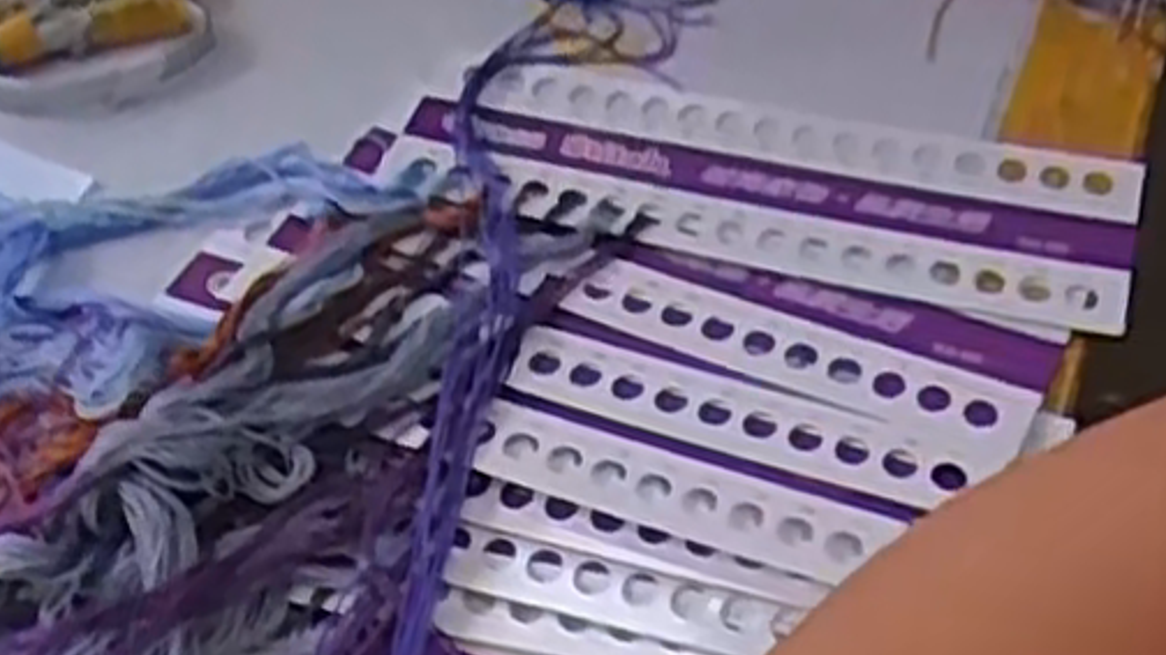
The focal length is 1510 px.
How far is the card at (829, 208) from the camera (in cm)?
51.5
